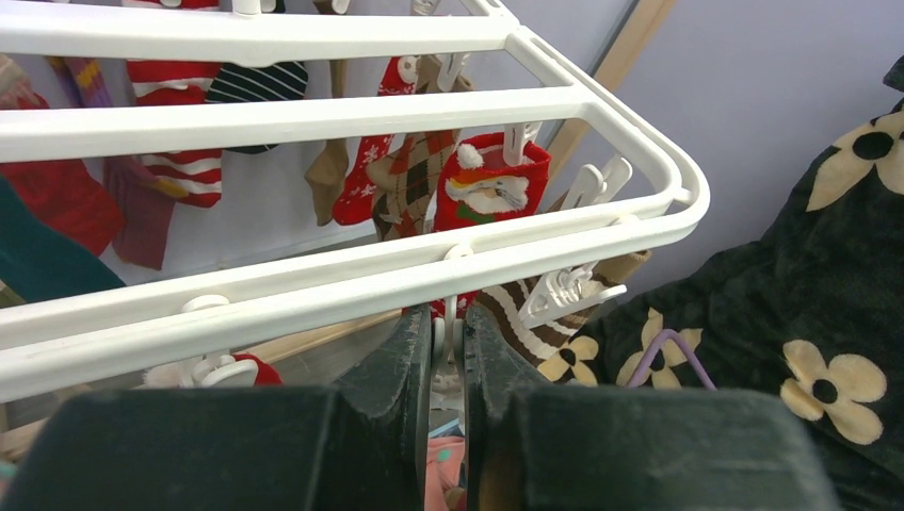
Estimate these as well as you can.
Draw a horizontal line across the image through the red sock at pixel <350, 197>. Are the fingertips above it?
No
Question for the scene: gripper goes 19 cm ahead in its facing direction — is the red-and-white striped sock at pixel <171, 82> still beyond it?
Yes
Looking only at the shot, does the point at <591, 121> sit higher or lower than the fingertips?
Higher
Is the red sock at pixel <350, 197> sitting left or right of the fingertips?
Left
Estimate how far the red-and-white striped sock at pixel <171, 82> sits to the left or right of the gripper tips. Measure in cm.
Left: 23.8 cm
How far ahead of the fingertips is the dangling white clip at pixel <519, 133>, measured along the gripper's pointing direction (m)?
~0.145 m
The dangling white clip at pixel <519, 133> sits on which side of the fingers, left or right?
Right
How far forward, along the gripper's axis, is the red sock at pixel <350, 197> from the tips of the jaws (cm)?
~31.0 cm
